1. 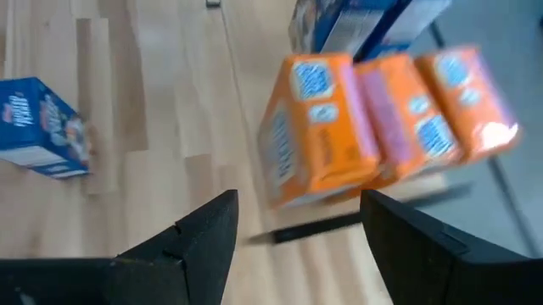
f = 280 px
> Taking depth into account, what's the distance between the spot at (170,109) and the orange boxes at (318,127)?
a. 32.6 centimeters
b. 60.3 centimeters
a
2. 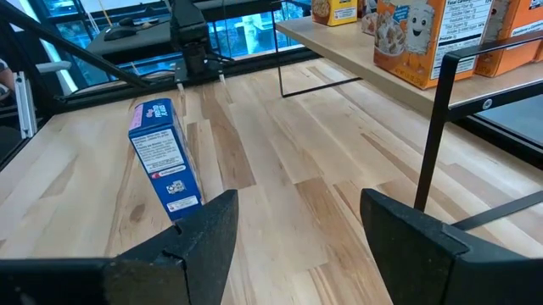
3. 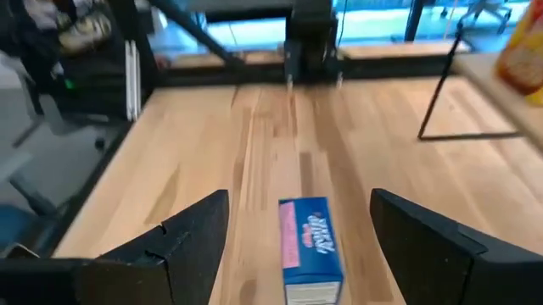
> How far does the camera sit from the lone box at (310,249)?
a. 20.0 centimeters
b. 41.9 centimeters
a
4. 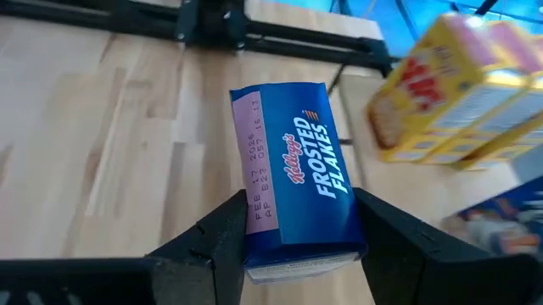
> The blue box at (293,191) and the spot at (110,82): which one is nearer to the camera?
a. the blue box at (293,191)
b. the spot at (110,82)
a
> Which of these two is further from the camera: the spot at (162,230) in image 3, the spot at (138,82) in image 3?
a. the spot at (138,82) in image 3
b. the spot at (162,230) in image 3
a
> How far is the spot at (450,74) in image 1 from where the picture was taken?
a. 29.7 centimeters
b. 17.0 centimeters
b
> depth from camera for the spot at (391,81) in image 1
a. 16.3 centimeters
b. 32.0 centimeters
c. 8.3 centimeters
a
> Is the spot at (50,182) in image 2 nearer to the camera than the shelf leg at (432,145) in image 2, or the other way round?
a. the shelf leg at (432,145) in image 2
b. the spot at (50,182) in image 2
a
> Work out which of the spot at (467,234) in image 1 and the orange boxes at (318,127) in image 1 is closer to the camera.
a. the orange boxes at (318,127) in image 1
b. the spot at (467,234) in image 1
b
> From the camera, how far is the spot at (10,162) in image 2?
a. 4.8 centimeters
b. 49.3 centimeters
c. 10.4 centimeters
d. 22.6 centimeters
b
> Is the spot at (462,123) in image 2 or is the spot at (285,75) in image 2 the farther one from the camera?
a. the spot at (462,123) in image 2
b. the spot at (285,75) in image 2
b
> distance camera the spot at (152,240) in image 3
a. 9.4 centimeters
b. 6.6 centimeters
b
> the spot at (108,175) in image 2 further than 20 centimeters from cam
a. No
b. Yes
b
